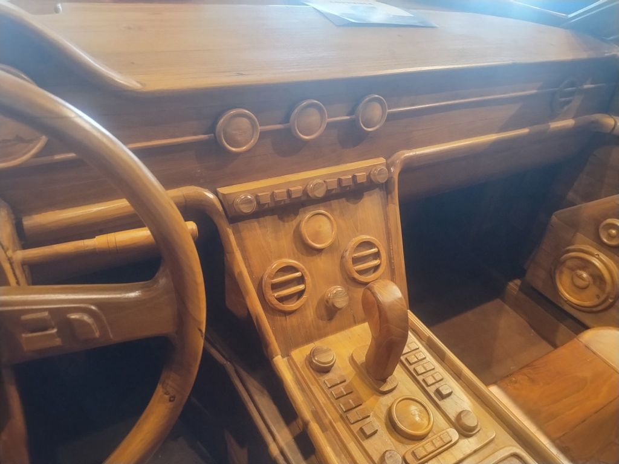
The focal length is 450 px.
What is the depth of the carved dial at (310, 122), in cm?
58.0
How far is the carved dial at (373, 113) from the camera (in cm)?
62.9
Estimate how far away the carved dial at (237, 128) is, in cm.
53.5
